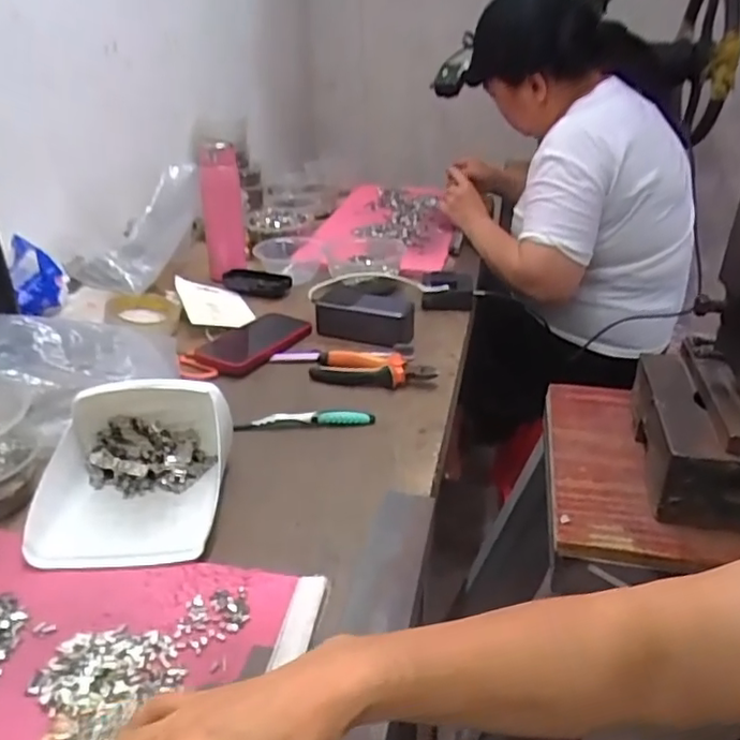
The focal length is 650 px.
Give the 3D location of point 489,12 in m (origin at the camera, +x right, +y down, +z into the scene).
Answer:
(0.208, -0.623, 1.133)

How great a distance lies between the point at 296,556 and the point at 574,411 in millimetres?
418

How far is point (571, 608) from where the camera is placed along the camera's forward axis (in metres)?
0.395

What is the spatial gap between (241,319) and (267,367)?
0.143m

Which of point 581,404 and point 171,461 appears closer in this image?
point 171,461

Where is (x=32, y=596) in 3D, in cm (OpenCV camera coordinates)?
(-25.1, 16.9, 48.4)

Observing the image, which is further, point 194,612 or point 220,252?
point 220,252

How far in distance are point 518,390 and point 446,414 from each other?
21.03 inches

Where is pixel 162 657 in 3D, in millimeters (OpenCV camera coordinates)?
(-140, 195, 440)

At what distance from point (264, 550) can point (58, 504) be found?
0.628 ft

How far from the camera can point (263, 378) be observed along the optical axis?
0.802 metres

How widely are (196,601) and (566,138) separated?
35.20 inches

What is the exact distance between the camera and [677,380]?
2.278ft

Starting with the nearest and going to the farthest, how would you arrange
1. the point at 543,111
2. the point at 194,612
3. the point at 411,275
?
the point at 194,612 → the point at 411,275 → the point at 543,111

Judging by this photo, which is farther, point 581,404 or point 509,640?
point 581,404

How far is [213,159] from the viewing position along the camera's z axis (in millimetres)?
1010

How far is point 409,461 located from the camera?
65.3 centimetres

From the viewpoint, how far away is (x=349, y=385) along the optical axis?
775mm

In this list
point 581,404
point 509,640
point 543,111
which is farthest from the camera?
point 543,111

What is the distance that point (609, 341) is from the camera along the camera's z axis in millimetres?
1151

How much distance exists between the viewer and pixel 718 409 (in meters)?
0.617

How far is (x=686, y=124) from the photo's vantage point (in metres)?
1.571

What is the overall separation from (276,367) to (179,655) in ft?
1.403
